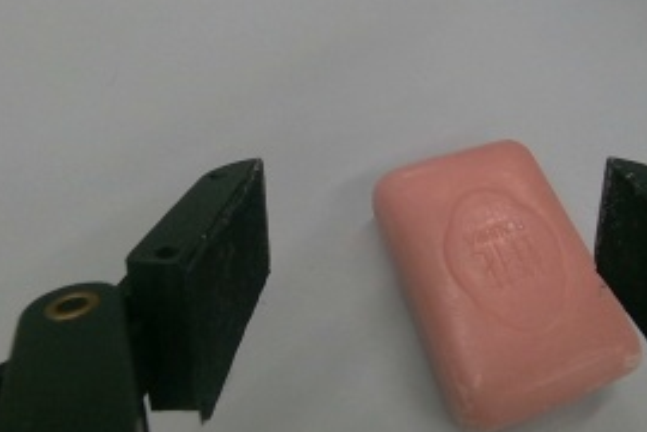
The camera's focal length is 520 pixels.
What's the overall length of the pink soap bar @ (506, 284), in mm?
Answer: 74mm
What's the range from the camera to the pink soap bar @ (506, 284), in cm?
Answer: 14.0cm
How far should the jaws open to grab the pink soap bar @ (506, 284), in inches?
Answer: 2.1in
